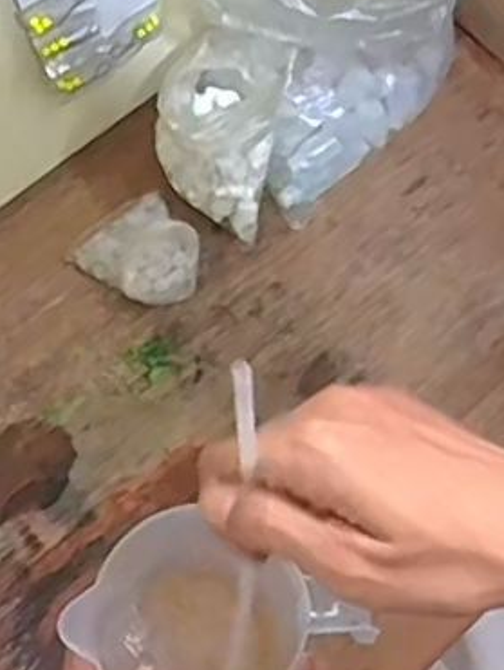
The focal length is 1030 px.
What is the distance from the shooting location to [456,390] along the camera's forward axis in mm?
797

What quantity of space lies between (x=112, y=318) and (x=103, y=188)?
0.12m

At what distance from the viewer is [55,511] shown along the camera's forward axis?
752 mm

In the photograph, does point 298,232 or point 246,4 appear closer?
point 246,4

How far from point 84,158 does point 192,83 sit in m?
0.14

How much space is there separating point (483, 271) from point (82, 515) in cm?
36.8

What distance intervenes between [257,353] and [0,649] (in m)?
0.29

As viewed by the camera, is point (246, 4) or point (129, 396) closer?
point (246, 4)

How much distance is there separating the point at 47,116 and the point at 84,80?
2.15 inches

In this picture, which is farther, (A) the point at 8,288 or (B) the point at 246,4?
(A) the point at 8,288

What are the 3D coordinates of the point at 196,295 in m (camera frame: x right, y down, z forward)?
(-0.046, -0.032, 0.830)

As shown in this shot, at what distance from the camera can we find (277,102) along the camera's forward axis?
81.7cm

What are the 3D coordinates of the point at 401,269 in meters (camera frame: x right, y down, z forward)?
(0.121, -0.053, 0.835)

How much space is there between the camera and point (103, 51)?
76.7 centimetres

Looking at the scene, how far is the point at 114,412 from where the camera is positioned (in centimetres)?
78.3

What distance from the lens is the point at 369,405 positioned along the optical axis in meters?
0.37

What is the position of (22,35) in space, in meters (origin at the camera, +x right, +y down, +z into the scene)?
(-0.166, -0.216, 0.738)

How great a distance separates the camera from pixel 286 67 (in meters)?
0.83

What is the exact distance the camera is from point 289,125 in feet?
2.71

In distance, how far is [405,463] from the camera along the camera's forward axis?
1.162ft
